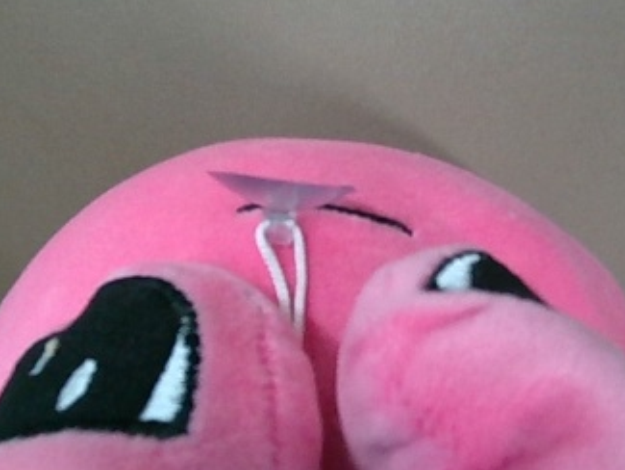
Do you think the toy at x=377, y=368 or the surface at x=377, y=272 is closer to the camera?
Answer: toy at x=377, y=368
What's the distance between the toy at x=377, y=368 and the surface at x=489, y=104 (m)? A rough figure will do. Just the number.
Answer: 0.12
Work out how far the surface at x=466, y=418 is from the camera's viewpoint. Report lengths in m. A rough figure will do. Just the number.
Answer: 0.13
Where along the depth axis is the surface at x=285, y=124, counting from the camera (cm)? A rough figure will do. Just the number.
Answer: 25
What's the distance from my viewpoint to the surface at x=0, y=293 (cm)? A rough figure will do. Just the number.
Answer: 29
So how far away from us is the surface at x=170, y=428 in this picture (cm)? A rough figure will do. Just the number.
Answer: 15
